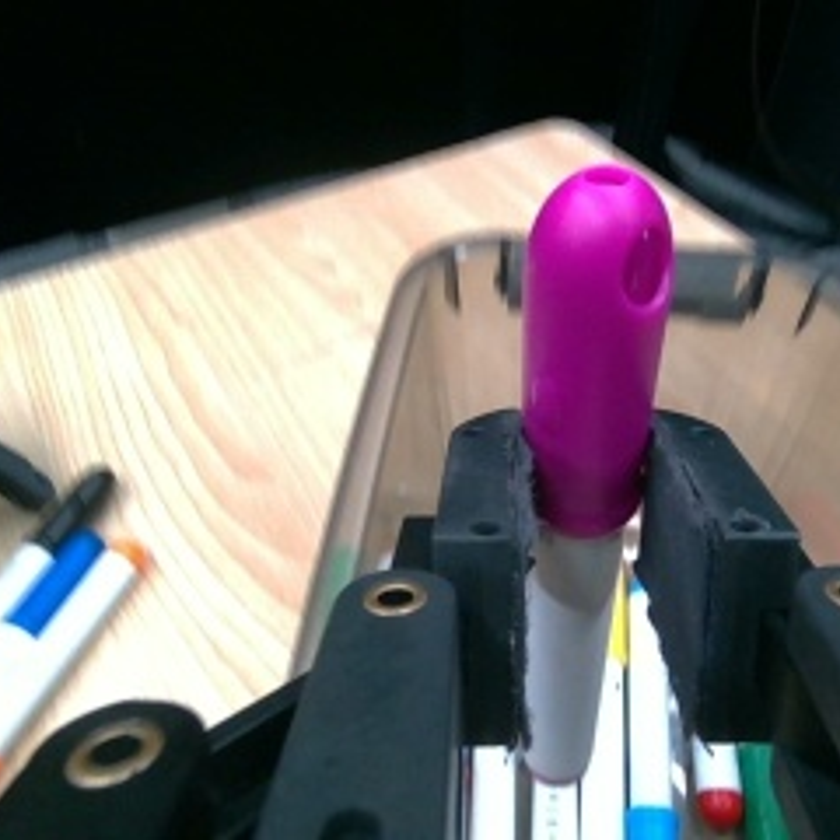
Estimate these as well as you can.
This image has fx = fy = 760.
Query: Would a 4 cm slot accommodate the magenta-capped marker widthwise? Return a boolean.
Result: true
